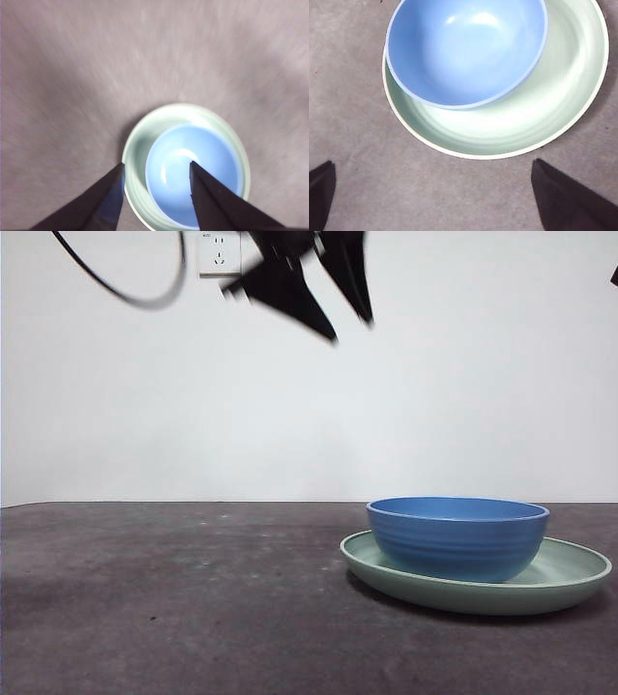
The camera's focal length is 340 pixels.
<question>How far left or right of the fingertips is the bowl near x=465, y=33?</question>
<answer>Right by 3.2 centimetres.</answer>
<question>Estimate the straight-line distance from the gripper tips to the plate near x=564, y=82.</question>
<answer>About 20.7 centimetres.</answer>
<question>how far till the fingertips are even with the bowl near x=465, y=33</question>
<answer>About 23.7 centimetres.</answer>
